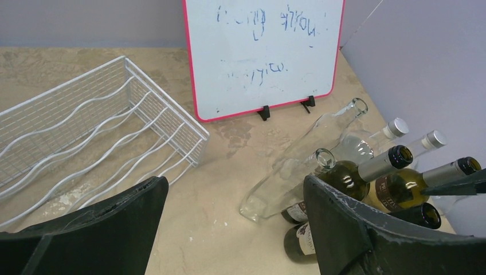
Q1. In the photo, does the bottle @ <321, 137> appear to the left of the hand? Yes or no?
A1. no

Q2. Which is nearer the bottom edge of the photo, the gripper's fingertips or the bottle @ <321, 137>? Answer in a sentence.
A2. The gripper's fingertips are nearer the bottom of the photo than the bottle @ <321, 137>.

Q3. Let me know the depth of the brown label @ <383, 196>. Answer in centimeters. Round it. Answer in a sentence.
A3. The distance from the camera to the brown label @ <383, 196> is 45 cm.

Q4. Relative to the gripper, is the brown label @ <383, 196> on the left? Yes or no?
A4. no

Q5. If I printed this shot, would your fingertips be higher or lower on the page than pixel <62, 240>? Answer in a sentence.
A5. The fingertips are higher in the shot.

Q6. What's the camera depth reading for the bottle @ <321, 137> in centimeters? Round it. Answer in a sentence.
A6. In this image, the depth of the bottle @ <321, 137> is roughly 44 cm.

